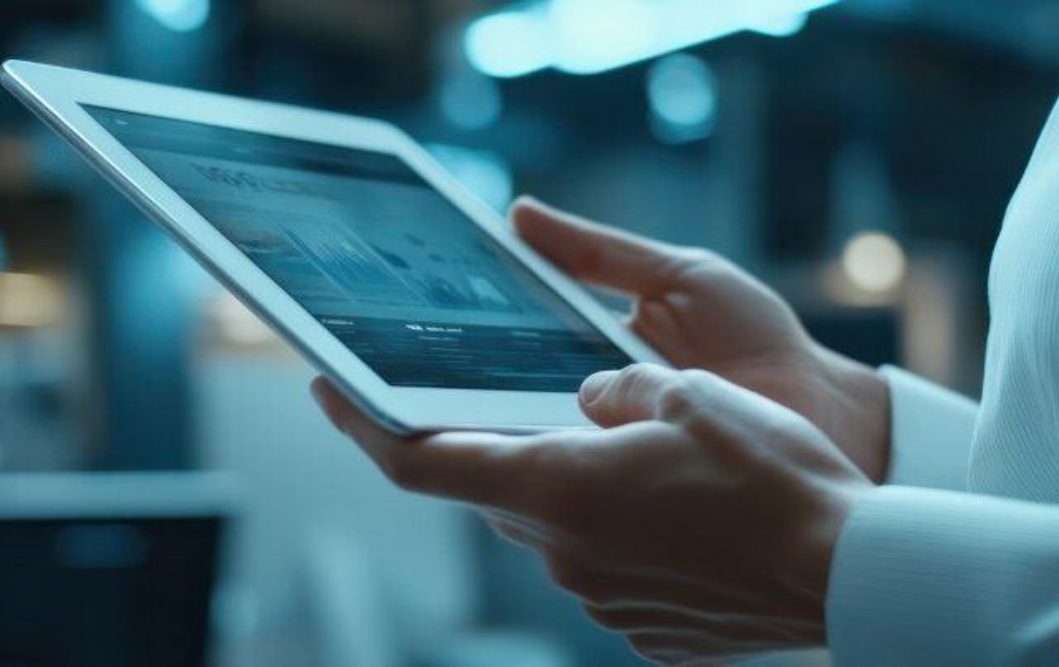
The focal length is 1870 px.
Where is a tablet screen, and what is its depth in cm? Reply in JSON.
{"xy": [373, 255], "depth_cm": 65.7}
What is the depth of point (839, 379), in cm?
76.9
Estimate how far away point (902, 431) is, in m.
0.742
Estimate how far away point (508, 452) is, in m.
0.569
